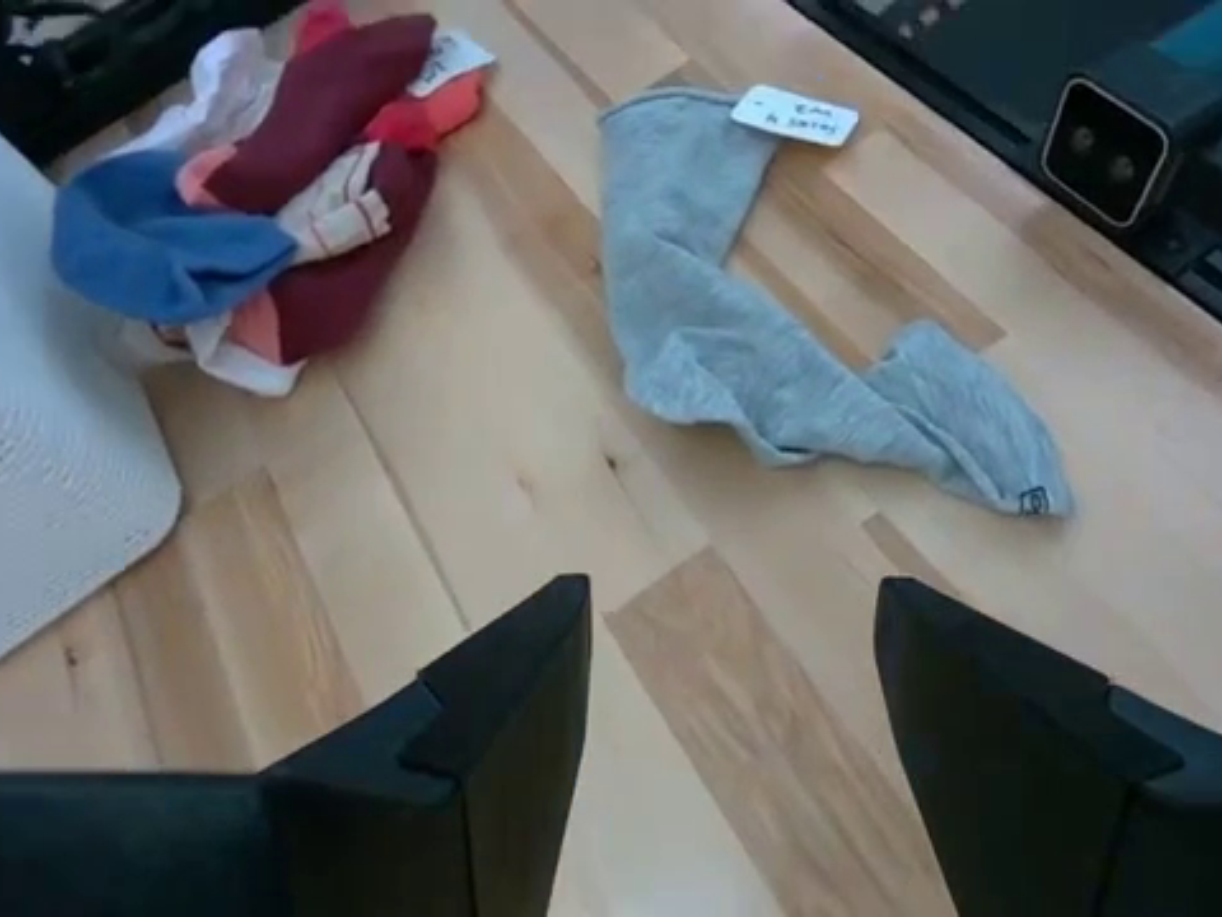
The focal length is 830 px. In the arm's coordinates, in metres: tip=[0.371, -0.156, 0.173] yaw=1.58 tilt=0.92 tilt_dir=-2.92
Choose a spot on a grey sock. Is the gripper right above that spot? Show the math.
Grey sock: at (782, 357)
Spot straight below the gripper: (847, 806)
Gap right in the image: about -0.004 m
Gap up in the image: about 0.146 m
Image right, in the arm's axes = (cos(yaw), sin(yaw)) = (cos(1.58), sin(1.58)) = (-0.009, 1.000)
Image up, in the arm's axes = (-sin(yaw), cos(yaw)) = (-1.000, -0.009)
Move = gap right * image right + gap up * image up = -0.004 * (-0.009, 1.000) + 0.146 * (-1.000, -0.009) = (-0.146, -0.005) m
Goal = tip + move = (0.371, -0.156) + (-0.146, -0.005) = (0.225, -0.161) m
Distance to move = sqrt((-0.146)^2 + (-0.005)^2) = 0.146 m
Lined up (within 0.02 m)? 0.146 >= 0.02, so no
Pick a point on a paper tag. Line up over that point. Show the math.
Paper tag: at (795, 115)
Spot straight below the gripper: (847, 806)
Gap right in the image: about 0.012 m, ignoring height (the point only appears left of the landing spot because of the viewpoint)
Gap up in the image: about 0.272 m
Image right, in the arm's axes = (cos(yaw), sin(yaw)) = (cos(1.58), sin(1.58)) = (-0.009, 1.000)
Image up, in the arm's axes = (-sin(yaw), cos(yaw)) = (-1.000, -0.009)
Move = gap right * image right + gap up * image up = 0.012 * (-0.009, 1.000) + 0.272 * (-1.000, -0.009) = (-0.272, 0.010) m
Goal = tip + move = (0.371, -0.156) + (-0.272, 0.010) = (0.099, -0.146) m
Distance to move = sqrt((-0.272)^2 + 0.010^2) = 0.272 m
Lined up before the move (within 0.02 m)? 0.272 >= 0.02, so no
